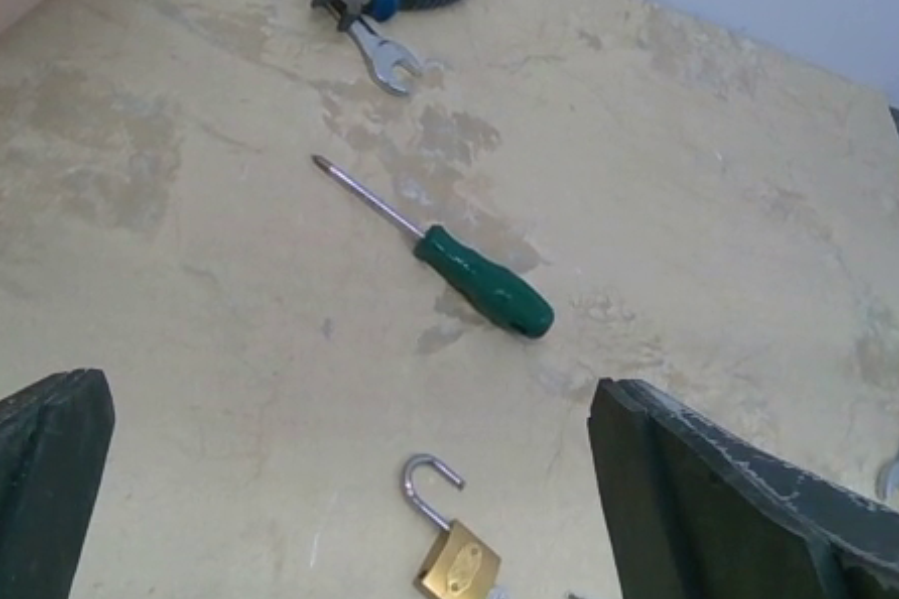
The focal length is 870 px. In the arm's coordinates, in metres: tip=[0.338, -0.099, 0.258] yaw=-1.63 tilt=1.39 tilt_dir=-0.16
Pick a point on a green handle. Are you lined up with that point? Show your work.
Green handle: pixel (496, 291)
Going straight down, the gripper lands at: (76, 595)
Offset right in the picture ≈ 0.190 m
Offset up in the picture ≈ 0.168 m
Picture right, in the arm's axes = (cos(yaw), sin(yaw)) = (cos(-1.63), sin(-1.63)) = (-0.059, -0.998)
Picture up, in the arm's axes = (-sin(yaw), cos(yaw)) = (0.998, -0.059)
Move = offset right * picture right + offset up * picture up = 0.190 * (-0.059, -0.998) + 0.168 * (0.998, -0.059) = (0.156, -0.200) m
Target = tip + move = (0.338, -0.099) + (0.156, -0.200) = (0.494, -0.299) m
Distance to move = sqrt(0.156^2 + (-0.200)^2) = 0.254 m
Lined up (within 0.02 m)? 0.254 >= 0.02, so no
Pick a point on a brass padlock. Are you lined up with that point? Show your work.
Brass padlock: pixel (460, 563)
Going straight down, the gripper lands at: (76, 595)
Offset right in the picture ≈ 0.174 m
Offset up in the picture ≈ 0.026 m
Picture right, in the arm's axes = (cos(yaw), sin(yaw)) = (cos(-1.63), sin(-1.63)) = (-0.059, -0.998)
Picture up, in the arm's axes = (-sin(yaw), cos(yaw)) = (0.998, -0.059)
Move = offset right * picture right + offset up * picture up = 0.174 * (-0.059, -0.998) + 0.026 * (0.998, -0.059) = (0.016, -0.175) m
Target = tip + move = (0.338, -0.099) + (0.016, -0.175) = (0.354, -0.274) m
Distance to move = sqrt(0.016^2 + (-0.175)^2) = 0.176 m
Lined up (within 0.02 m)? 0.176 >= 0.02, so no
